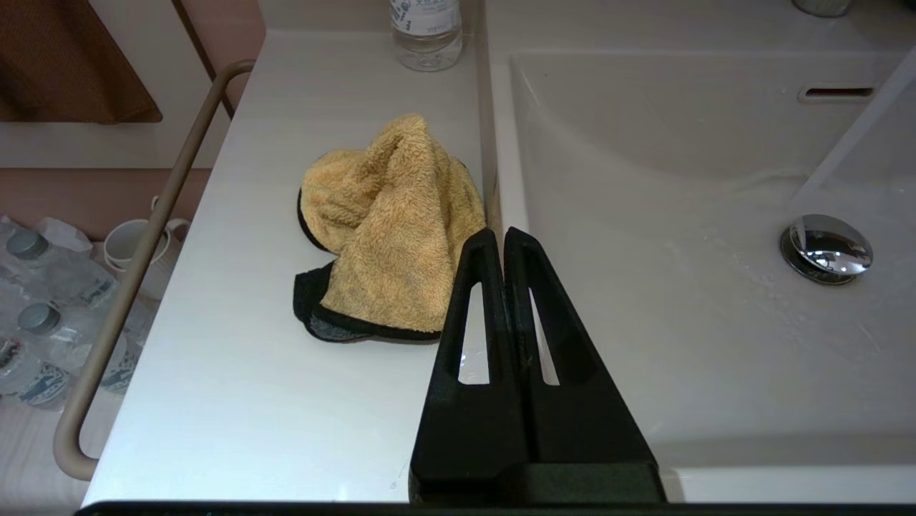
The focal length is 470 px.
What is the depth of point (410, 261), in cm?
27.1
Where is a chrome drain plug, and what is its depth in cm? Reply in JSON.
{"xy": [825, 249], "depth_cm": 40.3}
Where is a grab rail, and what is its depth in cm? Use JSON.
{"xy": [77, 464], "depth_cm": 27.2}
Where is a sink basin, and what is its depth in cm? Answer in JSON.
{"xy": [675, 144], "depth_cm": 44.3}
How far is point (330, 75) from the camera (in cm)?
46.8
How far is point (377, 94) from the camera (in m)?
0.453
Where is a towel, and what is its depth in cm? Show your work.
Location: (389, 210)
Edges: (386, 337), (395, 120)
Size in pixels = √((395 - 386)² + (337 - 120)²) = 217 px
Actual size ≈ 12.6 cm
Distance from the camera = focal length · actual size / size in pixels = 470 · 12.6 / 217 = 27.3 cm
